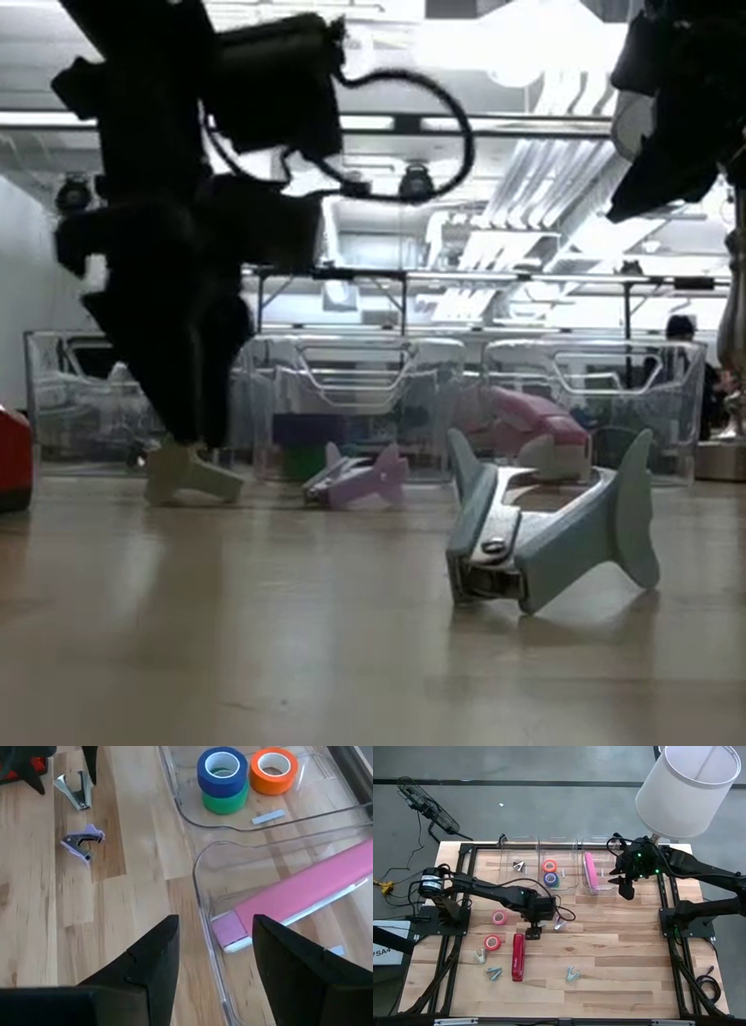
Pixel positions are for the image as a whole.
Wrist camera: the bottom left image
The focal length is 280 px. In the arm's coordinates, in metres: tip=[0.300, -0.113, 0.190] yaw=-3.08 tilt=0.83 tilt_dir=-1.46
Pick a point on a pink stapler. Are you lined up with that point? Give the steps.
Pink stapler: pixel (304, 890)
Where the gripper would land, going straight down: (214, 983)
Offset right in the picture ≈ 0.082 m
Offset up in the picture ≈ 0.069 m
Picture right, in the arm's axes = (cos(yaw), sin(yaw)) = (cos(-3.08), sin(-3.08)) = (-0.998, -0.062)
Picture up, in the arm's axes = (-sin(yaw), cos(yaw)) = (0.062, -0.998)
Move = offset right · picture right + offset up · picture up = 0.082 · (-0.998, -0.062) + 0.069 · (0.062, -0.998) = (-0.078, -0.074) m
New position = tip + move = (0.300, -0.113) + (-0.078, -0.074) = (0.222, -0.187) m
Distance to move = √((-0.078)² + (-0.074)²) = 0.108 m
Lined up (within 0.02 m)? 0.108 ≥ 0.02, so no
